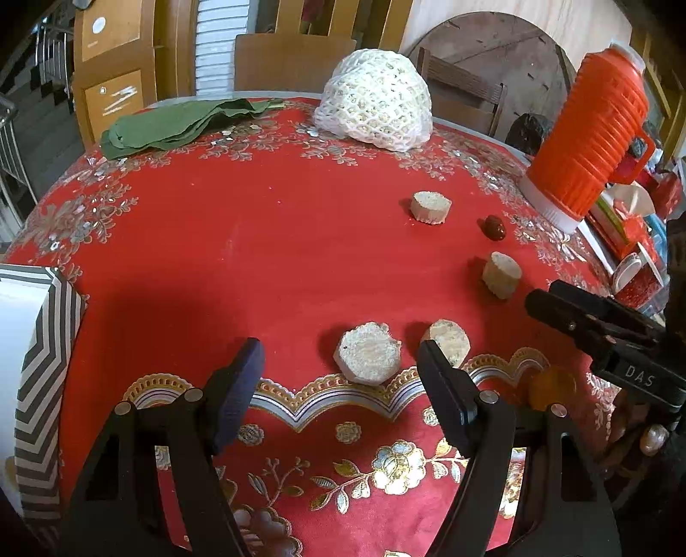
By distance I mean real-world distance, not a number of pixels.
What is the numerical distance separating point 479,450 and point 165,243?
7.88 inches

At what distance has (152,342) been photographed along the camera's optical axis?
11.3 centimetres

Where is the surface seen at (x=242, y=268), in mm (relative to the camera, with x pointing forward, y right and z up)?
(152, -59, 7)

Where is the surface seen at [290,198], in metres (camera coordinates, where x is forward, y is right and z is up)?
(0.200, -0.039, 0.064)

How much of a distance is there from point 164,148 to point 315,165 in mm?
181

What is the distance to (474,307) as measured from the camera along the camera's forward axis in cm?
16.6

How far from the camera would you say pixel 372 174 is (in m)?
0.245

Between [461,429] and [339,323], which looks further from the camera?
[339,323]

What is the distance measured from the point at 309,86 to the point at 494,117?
70.3 centimetres

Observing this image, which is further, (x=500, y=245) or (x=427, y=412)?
(x=500, y=245)

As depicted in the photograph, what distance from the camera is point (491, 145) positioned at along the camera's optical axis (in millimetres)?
455

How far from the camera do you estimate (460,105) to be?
726 millimetres

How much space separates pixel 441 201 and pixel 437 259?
2.19 inches

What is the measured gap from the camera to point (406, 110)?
25.4 cm

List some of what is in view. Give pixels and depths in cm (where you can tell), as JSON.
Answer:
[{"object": "table", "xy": [257, 257], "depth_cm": 15.9}, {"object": "box", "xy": [38, 364]}, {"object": "thermos", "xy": [590, 145]}, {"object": "date", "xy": [494, 227], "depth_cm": 21.6}]

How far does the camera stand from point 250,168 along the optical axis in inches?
8.63

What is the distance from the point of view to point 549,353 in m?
0.153

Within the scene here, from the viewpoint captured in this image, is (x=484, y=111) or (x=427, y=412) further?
(x=484, y=111)
